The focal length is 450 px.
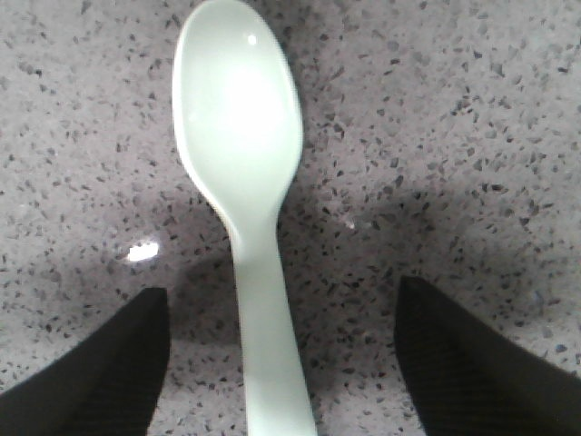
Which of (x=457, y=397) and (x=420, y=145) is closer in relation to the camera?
(x=457, y=397)

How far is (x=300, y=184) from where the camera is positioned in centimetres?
12.6

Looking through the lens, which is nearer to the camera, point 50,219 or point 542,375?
point 542,375

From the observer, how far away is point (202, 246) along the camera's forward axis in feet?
0.42

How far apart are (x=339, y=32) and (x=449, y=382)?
0.292 feet

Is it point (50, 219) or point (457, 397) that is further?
point (50, 219)

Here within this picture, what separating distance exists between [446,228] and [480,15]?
0.189 feet

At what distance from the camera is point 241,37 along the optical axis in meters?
0.11

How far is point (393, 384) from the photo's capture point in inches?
5.22

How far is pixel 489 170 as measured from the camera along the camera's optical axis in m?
0.13

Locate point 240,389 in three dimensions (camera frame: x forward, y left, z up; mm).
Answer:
(132, 12, -55)

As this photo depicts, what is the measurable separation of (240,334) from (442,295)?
0.188 feet

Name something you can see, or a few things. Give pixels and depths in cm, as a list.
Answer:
- small pale mint-green plastic spoon (241, 135): 11.4 cm

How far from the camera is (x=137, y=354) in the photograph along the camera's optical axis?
98mm

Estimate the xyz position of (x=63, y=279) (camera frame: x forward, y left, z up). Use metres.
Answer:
(0.129, 0.062, -0.023)

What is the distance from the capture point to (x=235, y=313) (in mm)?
130

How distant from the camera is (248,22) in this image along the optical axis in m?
0.11

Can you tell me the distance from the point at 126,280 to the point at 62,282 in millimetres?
18
